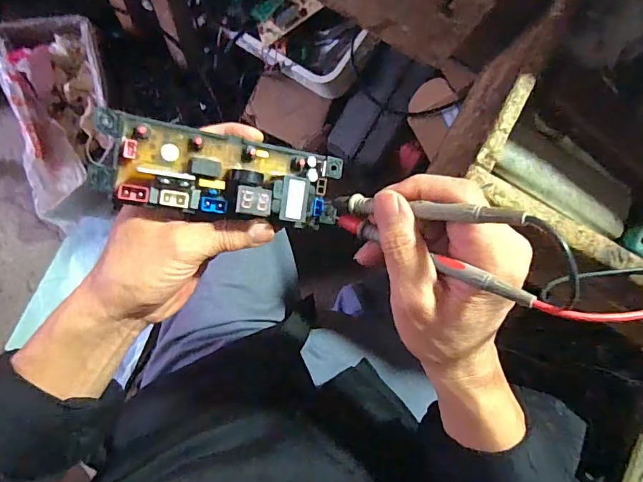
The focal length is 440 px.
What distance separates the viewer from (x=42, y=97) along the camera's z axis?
2.752 ft

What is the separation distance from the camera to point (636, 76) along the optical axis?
16.12 inches

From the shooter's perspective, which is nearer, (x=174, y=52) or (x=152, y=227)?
(x=152, y=227)

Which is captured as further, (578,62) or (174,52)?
(174,52)

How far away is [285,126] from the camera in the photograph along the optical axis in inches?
35.06

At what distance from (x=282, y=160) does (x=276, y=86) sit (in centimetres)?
61.5

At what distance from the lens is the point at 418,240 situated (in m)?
0.245

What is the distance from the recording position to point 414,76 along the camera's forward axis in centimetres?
72.6

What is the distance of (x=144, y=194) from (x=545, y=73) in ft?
1.216

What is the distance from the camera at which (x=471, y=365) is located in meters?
0.271

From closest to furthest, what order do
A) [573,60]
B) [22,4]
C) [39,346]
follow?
[39,346], [573,60], [22,4]

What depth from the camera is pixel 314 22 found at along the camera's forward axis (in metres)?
0.771

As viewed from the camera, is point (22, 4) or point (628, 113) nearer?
point (628, 113)

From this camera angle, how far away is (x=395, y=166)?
80.8cm

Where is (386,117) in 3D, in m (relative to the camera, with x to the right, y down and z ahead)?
(0.113, -0.215, 0.770)

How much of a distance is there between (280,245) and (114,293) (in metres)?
0.278

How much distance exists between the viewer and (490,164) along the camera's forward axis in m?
0.324

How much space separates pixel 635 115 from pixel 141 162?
44.1cm

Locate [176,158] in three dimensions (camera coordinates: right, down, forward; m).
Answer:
(-0.092, -0.053, 0.278)

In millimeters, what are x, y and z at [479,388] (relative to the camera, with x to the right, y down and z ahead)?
(99, 92, 277)

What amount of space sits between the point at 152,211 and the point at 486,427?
25.3 centimetres

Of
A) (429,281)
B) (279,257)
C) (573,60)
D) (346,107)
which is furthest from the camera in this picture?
(346,107)

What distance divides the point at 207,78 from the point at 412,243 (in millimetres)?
793
